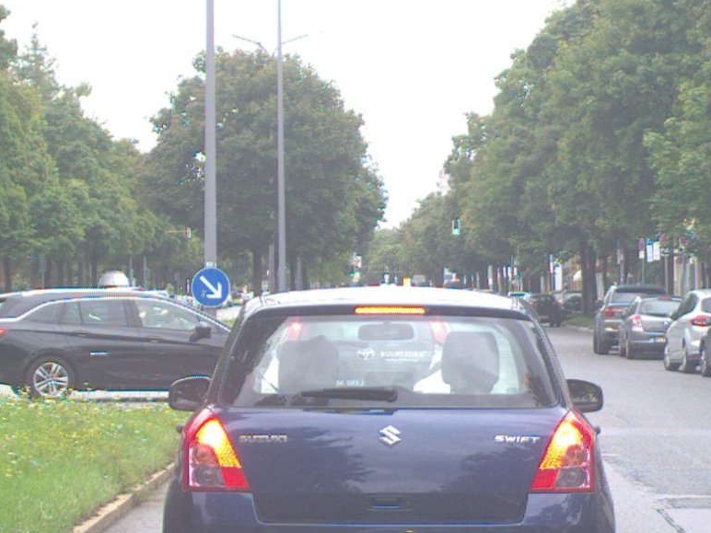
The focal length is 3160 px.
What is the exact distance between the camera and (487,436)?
37.0 ft

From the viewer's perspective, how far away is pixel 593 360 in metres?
11.4

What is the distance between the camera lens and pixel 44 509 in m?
17.4

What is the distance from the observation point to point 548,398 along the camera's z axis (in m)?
11.4

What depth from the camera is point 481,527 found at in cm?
1120

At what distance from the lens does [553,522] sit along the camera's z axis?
1121 cm

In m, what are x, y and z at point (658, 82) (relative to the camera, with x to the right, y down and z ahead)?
(7.63, -4.60, 79.27)

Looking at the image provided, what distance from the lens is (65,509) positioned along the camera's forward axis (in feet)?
56.9

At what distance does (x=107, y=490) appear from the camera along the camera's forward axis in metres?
19.4

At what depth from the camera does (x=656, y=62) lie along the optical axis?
79.3 m
